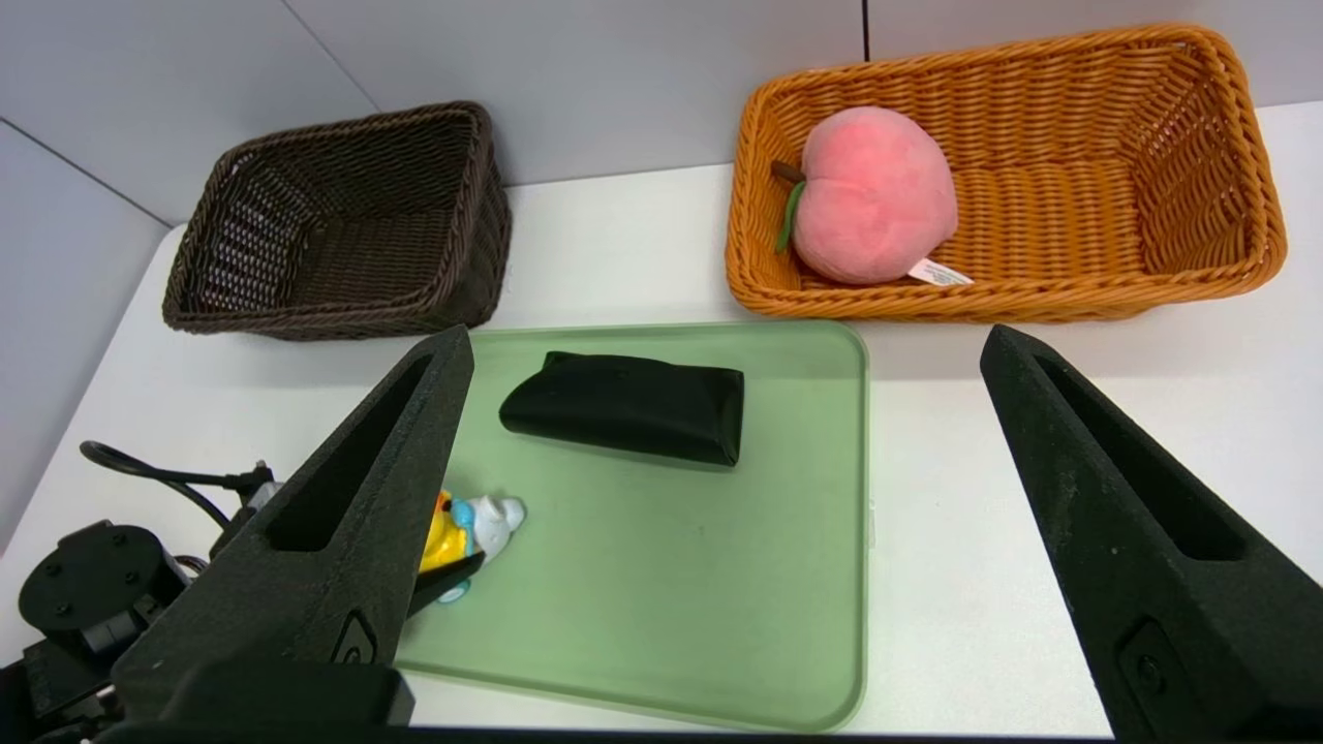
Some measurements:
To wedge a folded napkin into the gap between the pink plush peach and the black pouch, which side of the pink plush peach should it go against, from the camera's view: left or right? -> left
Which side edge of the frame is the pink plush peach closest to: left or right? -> right
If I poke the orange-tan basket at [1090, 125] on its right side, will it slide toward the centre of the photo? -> yes
